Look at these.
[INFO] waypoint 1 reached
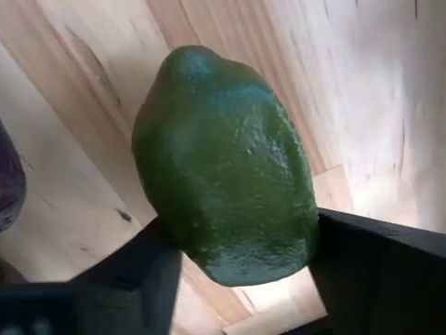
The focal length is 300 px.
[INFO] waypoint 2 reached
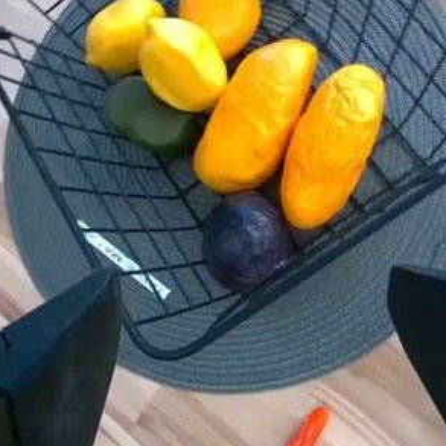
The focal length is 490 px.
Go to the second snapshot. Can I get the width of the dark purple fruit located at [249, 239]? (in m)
0.058 metres.
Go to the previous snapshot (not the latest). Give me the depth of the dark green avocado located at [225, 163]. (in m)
0.072 metres.
